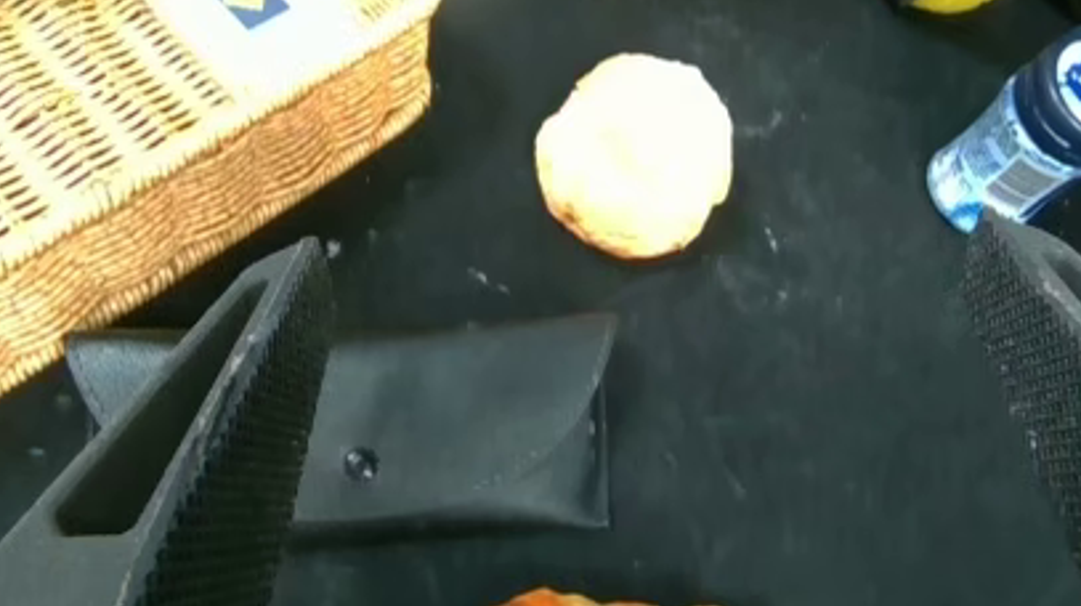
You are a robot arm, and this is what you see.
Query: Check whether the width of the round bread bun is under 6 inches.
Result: yes
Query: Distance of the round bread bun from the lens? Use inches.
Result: around 12.3 inches
